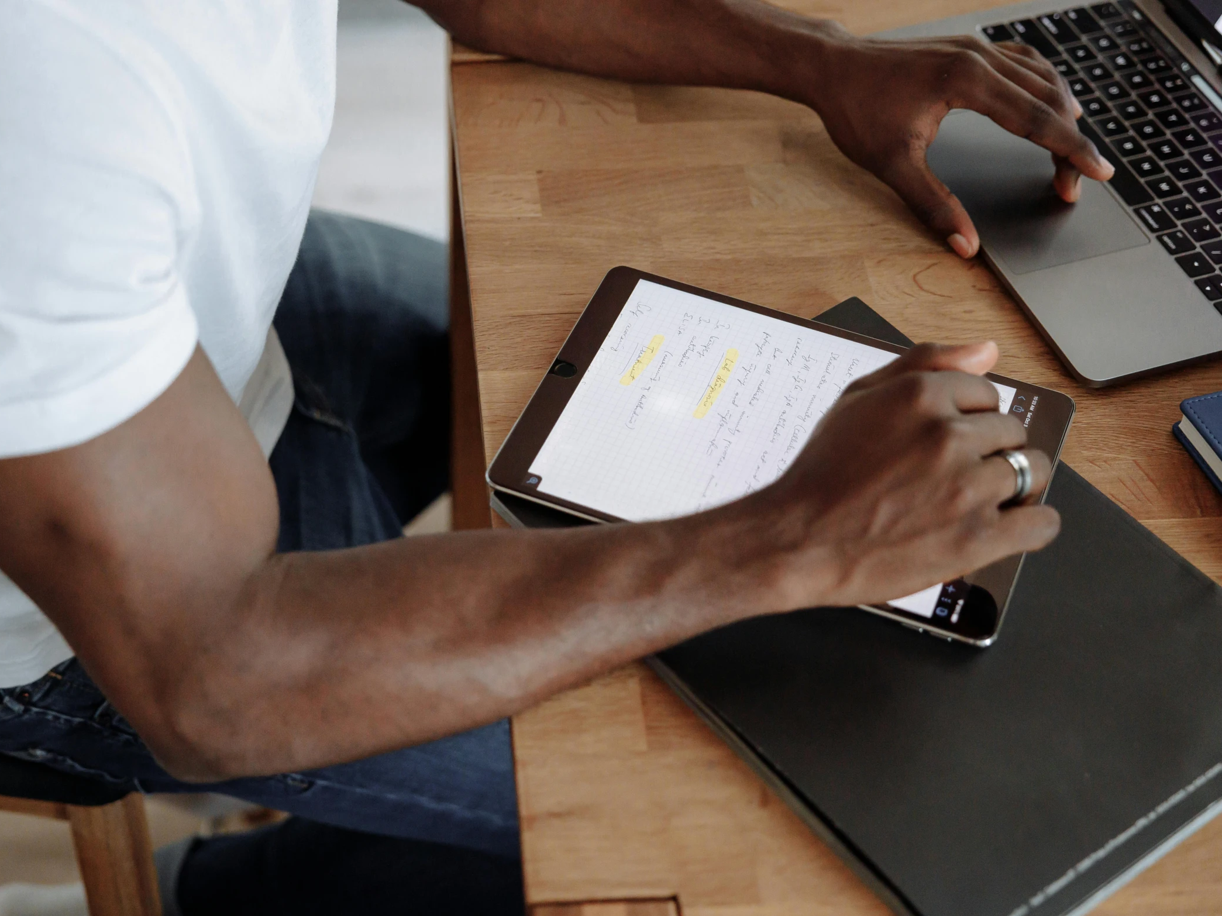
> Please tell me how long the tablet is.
9.7 in
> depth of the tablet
28.8 in
